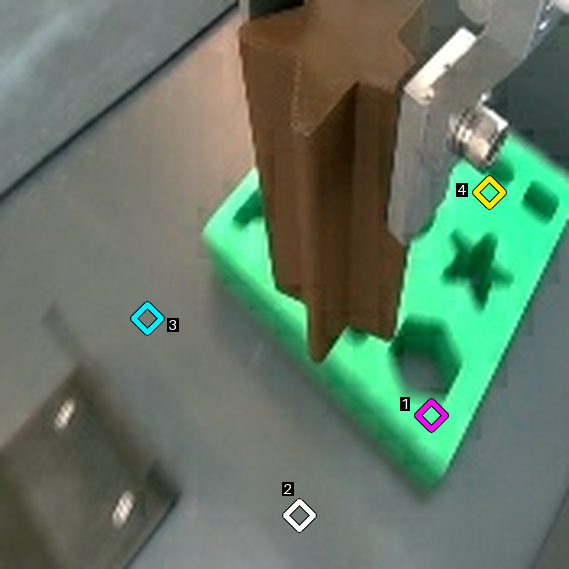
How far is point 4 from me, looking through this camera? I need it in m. 0.418 meters
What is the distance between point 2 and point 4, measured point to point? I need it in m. 0.251 meters
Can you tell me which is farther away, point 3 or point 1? point 3
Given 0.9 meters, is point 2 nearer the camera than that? yes
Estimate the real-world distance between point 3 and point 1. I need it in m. 0.244 meters
